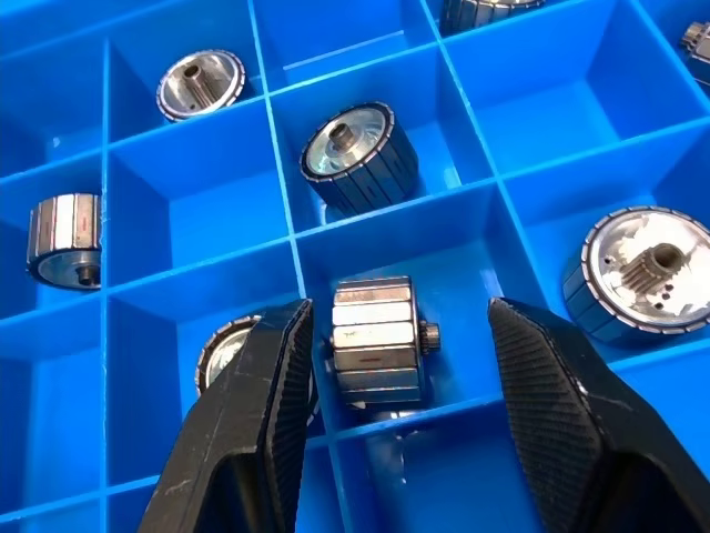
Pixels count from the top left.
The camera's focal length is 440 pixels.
What would you say the width of the roller at 376,339 is (meters)? Answer in a sentence.

The real-world width of the roller at 376,339 is close to 0.028 m.

